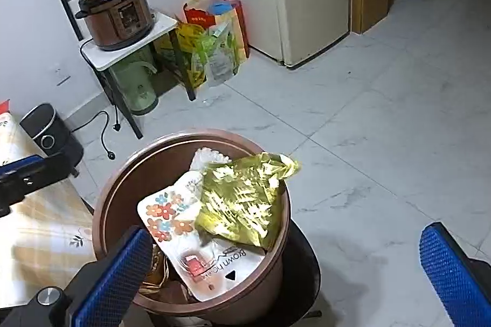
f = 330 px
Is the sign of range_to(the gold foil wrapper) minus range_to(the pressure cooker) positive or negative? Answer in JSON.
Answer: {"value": "negative"}
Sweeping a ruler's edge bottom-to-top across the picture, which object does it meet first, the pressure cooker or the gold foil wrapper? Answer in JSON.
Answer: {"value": "the gold foil wrapper"}
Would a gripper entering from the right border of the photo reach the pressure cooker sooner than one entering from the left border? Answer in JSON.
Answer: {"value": "no"}
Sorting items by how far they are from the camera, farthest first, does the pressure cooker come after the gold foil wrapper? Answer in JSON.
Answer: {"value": "no"}
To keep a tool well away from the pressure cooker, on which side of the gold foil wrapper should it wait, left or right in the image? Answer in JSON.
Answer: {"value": "right"}
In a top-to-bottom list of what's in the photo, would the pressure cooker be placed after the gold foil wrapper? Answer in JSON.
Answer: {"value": "no"}
